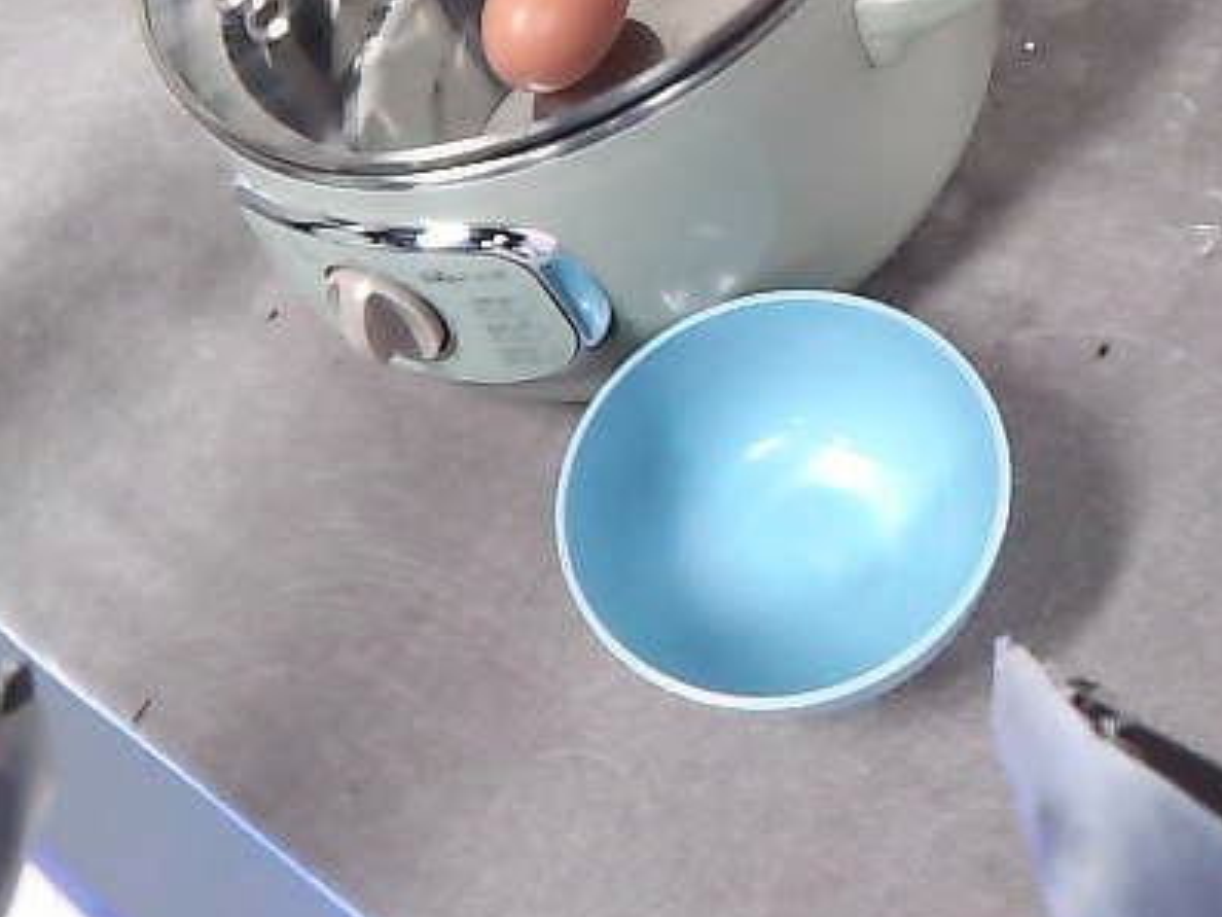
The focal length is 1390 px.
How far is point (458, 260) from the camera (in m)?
0.365
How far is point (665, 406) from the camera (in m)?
0.407
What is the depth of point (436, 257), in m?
0.366
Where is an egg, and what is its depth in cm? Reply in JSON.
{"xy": [556, 4], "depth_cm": 43.2}
